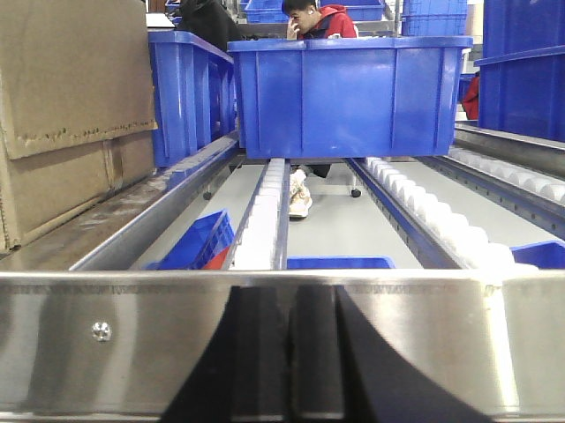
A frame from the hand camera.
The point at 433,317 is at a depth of 19 cm.
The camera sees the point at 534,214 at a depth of 46 cm.
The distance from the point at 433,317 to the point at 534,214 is 33 cm.
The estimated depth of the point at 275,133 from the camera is 67 cm.
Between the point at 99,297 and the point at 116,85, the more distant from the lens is the point at 116,85.
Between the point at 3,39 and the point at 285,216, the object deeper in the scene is the point at 285,216.
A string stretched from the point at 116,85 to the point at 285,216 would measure 20 cm.
